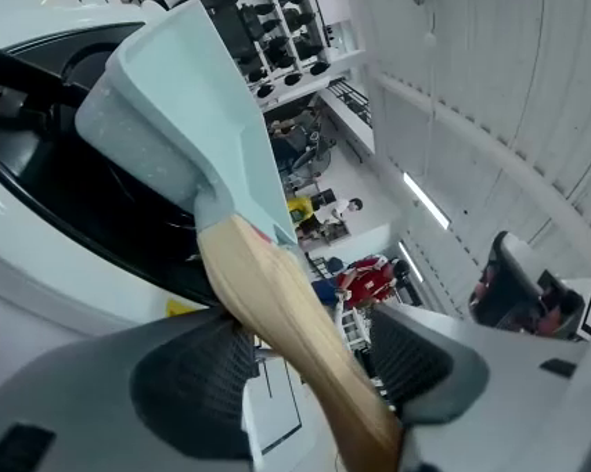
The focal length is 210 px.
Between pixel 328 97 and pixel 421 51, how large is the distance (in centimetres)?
396.9

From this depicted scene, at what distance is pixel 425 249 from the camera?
14.984 feet

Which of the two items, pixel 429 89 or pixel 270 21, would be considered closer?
pixel 270 21

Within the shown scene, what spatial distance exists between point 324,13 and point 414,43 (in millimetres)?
6513

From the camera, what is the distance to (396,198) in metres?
4.606

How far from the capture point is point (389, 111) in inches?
126.47

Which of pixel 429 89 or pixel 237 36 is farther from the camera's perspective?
pixel 429 89

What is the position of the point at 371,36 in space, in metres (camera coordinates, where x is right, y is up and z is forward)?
(1.169, 3.116, 2.282)

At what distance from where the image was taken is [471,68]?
48.61 inches

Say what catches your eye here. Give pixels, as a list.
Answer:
- wooden handle (280, 317)

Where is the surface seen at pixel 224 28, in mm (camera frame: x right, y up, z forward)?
(-668, 1787, 1271)

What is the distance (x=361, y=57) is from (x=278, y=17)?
159.0 cm

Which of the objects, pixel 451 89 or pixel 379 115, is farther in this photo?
pixel 379 115

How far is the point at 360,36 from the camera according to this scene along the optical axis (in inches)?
90.21

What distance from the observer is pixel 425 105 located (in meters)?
2.077

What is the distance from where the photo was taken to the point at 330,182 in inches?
203.97

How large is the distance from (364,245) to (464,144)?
3.339m

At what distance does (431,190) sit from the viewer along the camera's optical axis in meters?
3.212
